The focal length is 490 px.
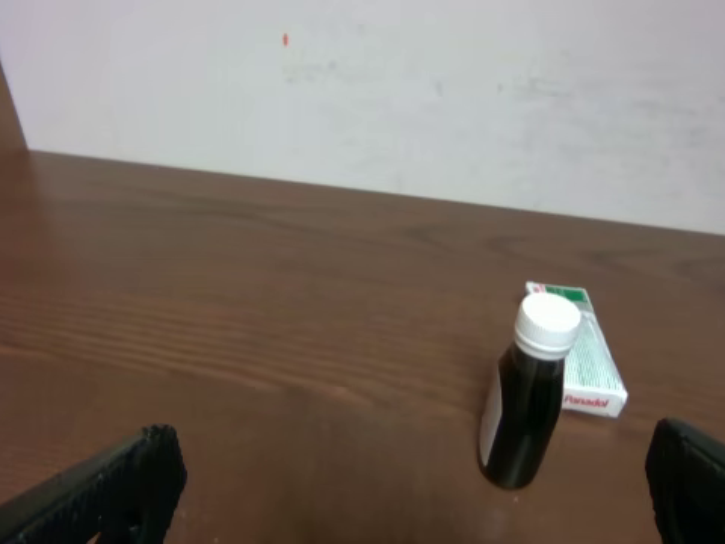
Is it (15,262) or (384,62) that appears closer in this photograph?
(15,262)

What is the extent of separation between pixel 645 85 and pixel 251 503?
53.9 centimetres

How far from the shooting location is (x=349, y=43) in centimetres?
53.7

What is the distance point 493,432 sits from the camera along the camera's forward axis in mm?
266

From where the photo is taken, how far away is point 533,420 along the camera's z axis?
0.245m

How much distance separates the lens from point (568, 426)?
312mm

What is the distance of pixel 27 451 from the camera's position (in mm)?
291

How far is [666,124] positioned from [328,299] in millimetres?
421

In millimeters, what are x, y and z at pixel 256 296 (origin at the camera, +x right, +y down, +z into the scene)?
(-89, 21, 426)

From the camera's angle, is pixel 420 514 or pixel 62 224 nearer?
pixel 420 514

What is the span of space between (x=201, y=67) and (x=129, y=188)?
0.165 meters

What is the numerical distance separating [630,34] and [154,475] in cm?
57.0

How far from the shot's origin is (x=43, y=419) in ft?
1.016

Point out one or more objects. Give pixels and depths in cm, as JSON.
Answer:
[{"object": "dark bottle", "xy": [524, 399], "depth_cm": 24.1}, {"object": "green-and-white box", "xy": [589, 370], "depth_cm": 31.8}]

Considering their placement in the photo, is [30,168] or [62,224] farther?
[30,168]

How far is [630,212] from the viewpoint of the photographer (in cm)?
57.6

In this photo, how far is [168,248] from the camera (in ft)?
1.608

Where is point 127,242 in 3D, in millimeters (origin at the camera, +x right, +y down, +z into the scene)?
(-226, -28, 495)
